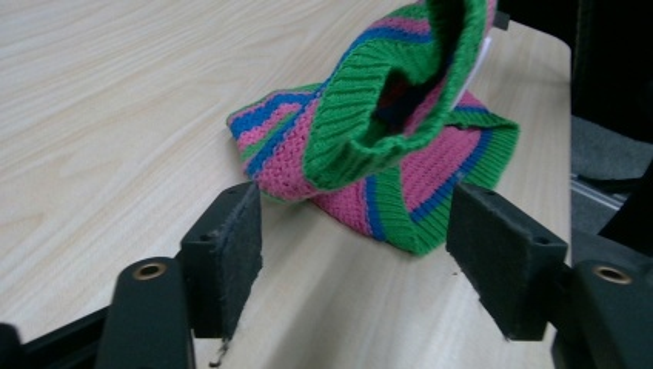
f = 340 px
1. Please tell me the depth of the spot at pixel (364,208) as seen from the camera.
0.173 m.
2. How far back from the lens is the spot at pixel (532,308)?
0.072 m.
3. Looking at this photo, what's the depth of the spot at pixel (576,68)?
0.338 m.
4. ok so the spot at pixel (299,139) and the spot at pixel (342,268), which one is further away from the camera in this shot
The spot at pixel (342,268).
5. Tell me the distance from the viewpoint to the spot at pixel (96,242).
0.146 m.
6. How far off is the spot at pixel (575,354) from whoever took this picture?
0.061 m.
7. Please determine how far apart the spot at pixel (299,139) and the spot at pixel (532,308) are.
0.098 m.
